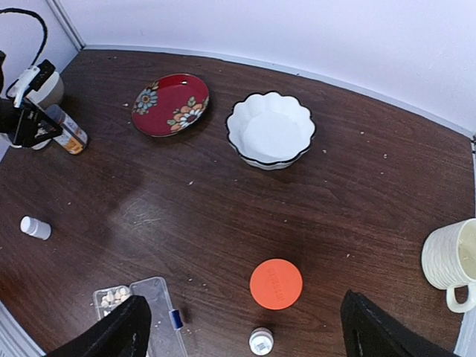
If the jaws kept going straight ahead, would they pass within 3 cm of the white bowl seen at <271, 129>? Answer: Nope.
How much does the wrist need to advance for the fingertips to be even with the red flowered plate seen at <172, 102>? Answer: 42.5 cm.
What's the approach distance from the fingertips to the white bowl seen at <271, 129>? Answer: 35.2 cm.
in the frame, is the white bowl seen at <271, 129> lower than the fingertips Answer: Nope.
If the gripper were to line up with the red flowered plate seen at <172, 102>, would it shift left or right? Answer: Left.
